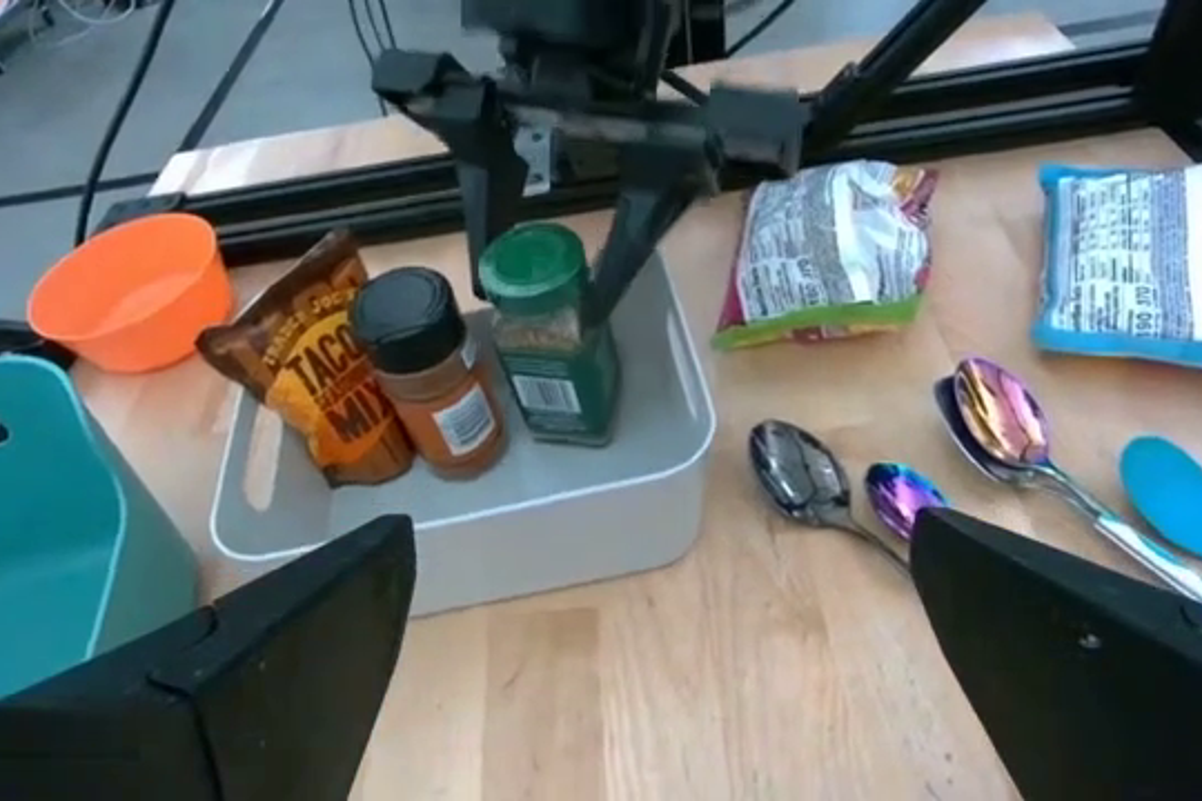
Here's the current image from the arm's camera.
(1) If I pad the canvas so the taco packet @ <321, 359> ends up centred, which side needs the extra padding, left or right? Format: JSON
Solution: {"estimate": "left"}
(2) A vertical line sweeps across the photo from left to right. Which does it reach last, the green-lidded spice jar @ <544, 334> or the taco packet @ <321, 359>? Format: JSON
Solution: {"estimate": "the green-lidded spice jar"}
